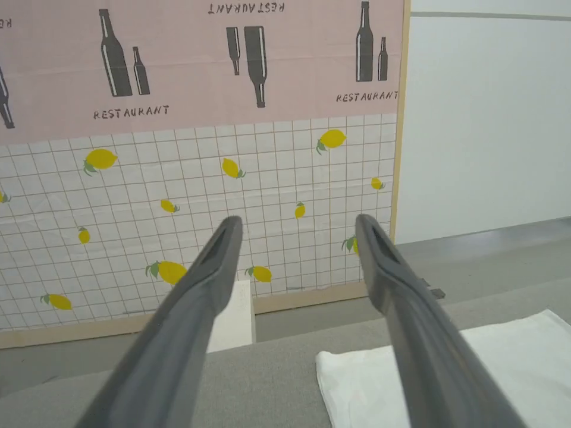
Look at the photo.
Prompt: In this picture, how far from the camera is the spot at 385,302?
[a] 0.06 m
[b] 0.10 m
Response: b

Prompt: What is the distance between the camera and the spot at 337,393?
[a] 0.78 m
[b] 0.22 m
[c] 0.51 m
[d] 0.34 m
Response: d

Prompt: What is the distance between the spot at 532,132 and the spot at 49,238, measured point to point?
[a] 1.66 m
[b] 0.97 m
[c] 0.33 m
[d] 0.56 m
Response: a

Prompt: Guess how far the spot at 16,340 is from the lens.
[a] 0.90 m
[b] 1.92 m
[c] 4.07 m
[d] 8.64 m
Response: a

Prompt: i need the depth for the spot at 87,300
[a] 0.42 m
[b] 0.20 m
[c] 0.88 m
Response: c

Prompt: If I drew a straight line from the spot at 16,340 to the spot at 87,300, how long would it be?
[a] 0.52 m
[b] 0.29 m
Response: b

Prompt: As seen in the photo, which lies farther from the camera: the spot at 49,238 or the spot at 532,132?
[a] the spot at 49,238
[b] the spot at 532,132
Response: b

